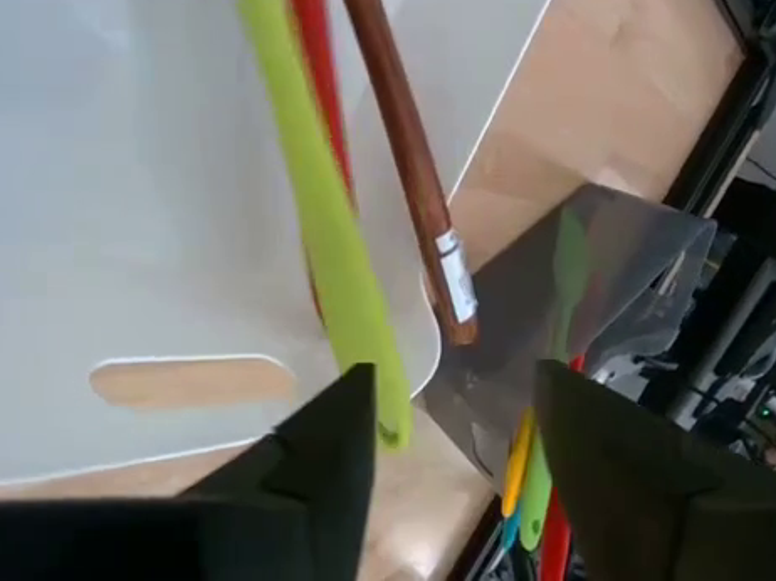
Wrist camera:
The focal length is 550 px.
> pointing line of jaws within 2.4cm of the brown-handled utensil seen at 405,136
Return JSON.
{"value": false}
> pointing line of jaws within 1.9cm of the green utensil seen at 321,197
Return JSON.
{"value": false}
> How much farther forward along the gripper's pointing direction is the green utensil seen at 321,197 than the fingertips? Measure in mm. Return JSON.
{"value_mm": 37}
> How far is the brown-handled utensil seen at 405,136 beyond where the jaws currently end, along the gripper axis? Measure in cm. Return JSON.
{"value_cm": 6.0}
